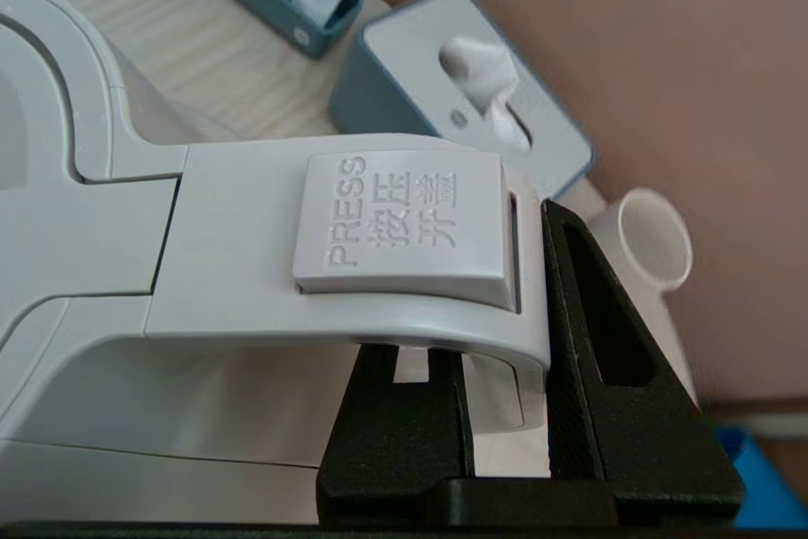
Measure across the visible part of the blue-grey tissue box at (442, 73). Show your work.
Physical size ≈ 16.5 cm
Endpoints: (351, 44), (569, 115)
Size in the image = √((569 − 351)² + (115 − 44)²) = 229 px
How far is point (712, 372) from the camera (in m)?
0.740
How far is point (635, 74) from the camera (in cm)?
45.6
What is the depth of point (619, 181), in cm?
55.1
